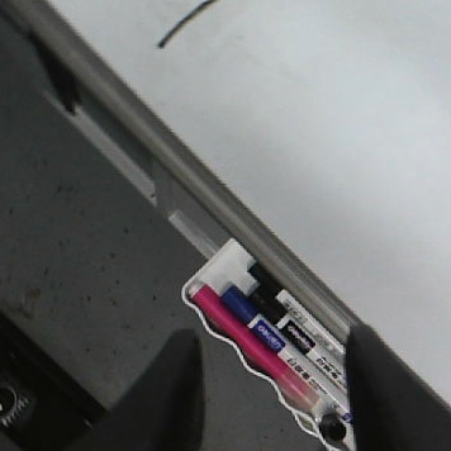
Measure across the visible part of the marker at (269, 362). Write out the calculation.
Physical size ≈ 13.2 cm
Edge pixels: (192, 285), (313, 406)
Size in pixels = √((313 − 192)² + (406 − 285)²) = 171 px
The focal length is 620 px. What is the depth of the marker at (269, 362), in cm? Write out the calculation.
Depth = focal length × physical size ÷ size in pixels = 620 × 13.2 ÷ 171 = 47.9 cm
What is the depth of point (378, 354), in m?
0.098
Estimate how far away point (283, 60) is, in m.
0.297
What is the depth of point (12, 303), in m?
1.081
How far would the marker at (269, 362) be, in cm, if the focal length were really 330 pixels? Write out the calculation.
Depth = focal length × physical size ÷ size in pixels = 330 × 13.2 ÷ 171 = 25.5 cm
